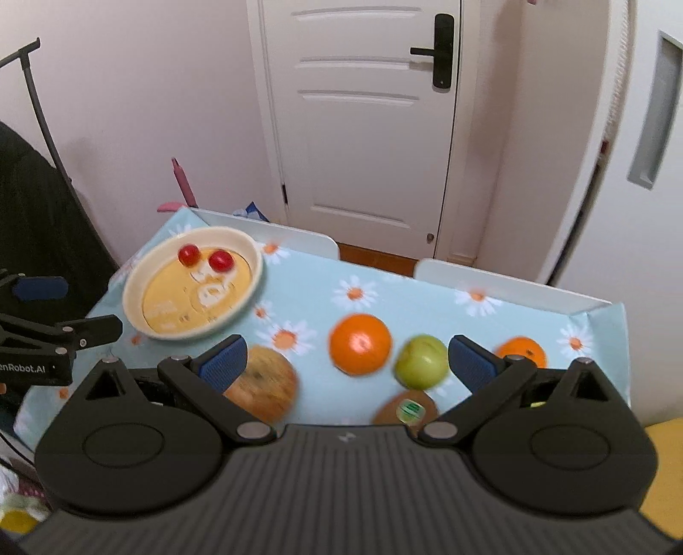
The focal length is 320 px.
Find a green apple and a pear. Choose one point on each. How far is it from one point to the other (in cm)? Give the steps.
Green apple: at (421, 361), depth: about 26.9 cm
Pear: at (267, 384), depth: about 24.3 cm
Difference in the image plane: about 13.2 cm
Depth difference = 26.9 - 24.3 = 2.6 cm
Total distance = sqrt(difference in the image plane^2 + depth difference^2) = sqrt(13.2^2 + 2.6^2) = 13.5 cm
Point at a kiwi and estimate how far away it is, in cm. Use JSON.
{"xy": [406, 410], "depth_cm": 24.1}
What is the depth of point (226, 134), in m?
1.12
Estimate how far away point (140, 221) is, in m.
0.85
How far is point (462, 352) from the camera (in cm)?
11.8
